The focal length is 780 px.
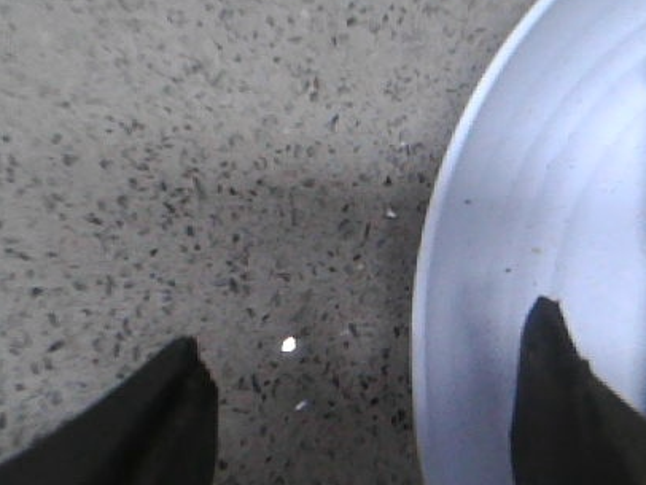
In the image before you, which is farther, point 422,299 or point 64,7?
point 64,7

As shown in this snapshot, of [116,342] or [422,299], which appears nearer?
[422,299]

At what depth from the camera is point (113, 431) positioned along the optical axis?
88 millimetres

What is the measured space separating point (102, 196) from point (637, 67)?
0.419 feet

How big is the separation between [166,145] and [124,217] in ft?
0.064

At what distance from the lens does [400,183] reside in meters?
0.183

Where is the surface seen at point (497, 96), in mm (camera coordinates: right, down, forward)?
(35, -30, 155)

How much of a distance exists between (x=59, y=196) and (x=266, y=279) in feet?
0.173

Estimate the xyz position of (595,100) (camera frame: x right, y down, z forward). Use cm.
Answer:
(6.2, -3.2, 17.4)

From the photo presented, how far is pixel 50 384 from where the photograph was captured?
0.178 meters

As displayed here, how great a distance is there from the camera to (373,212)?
0.182 metres

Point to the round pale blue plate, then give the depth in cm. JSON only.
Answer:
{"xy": [508, 194], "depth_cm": 16.6}

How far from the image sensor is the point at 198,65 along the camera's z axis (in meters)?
0.193

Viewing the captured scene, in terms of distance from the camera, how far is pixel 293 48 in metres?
0.192

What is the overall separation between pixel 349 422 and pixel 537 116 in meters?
0.078

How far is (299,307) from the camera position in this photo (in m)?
0.178

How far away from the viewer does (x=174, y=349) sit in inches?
4.33

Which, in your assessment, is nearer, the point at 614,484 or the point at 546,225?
the point at 614,484
